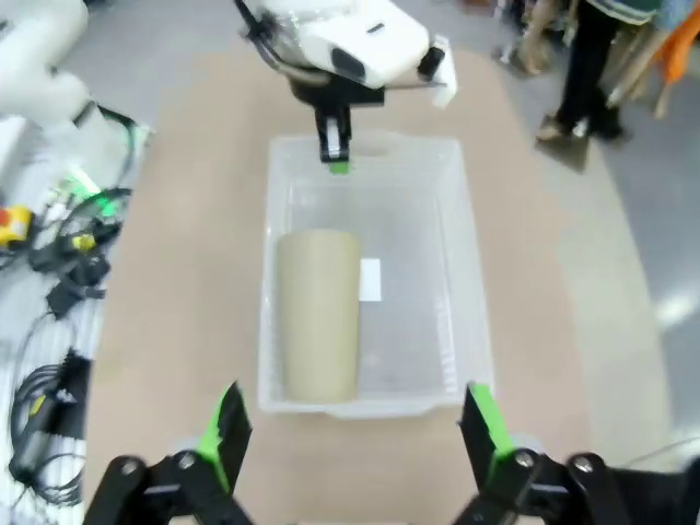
At what distance from the camera does the surface at <291, 401> appear?
(A) 19.0 cm (B) 67.3 cm (C) 35.7 cm
C
Camera-to-surface at <692, 321> range?
(A) 503.0 cm (B) 259.5 cm (C) 133.9 cm
C
Which of these is closer to the viewer: the surface at <137, 252> or the surface at <429, 401>?
(A) the surface at <137, 252> (B) the surface at <429, 401>
B
Is the distance from the camera to the surface at <116, 149> greater than the distance to the surface at <106, 399>?
(A) No (B) Yes
B
